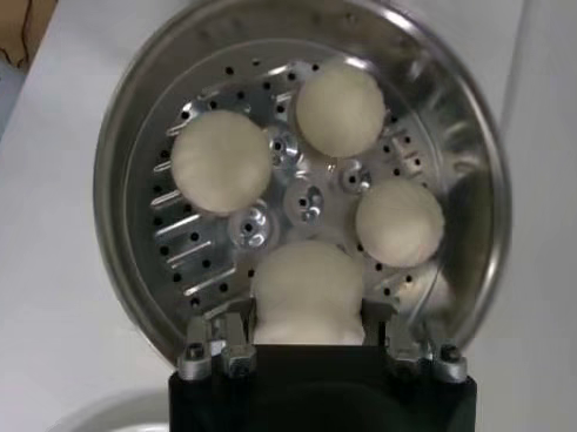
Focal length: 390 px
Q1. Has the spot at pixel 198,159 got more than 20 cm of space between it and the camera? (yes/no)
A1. Yes.

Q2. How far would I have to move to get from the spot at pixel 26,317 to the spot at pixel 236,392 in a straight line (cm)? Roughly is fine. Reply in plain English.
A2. That's roughly 36 cm.

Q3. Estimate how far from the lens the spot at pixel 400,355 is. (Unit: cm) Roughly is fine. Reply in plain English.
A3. 15 cm.

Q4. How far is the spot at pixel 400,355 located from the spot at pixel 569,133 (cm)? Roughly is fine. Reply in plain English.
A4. Around 46 cm.

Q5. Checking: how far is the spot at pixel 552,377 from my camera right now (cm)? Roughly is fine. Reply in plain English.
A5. Roughly 42 cm from the viewpoint.

